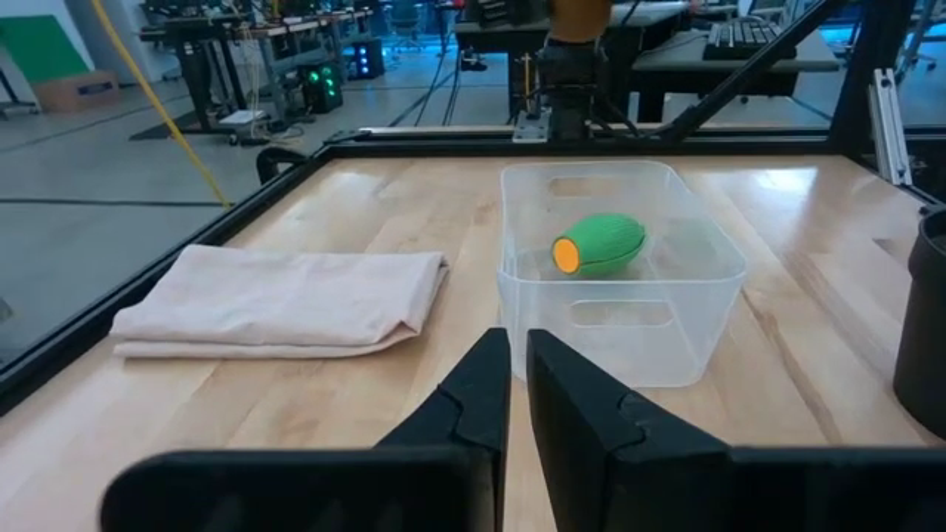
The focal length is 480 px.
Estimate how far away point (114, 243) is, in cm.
232.9
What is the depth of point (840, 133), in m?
0.610
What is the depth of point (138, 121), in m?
4.616
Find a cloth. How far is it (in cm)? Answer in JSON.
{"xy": [241, 303], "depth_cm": 36.7}
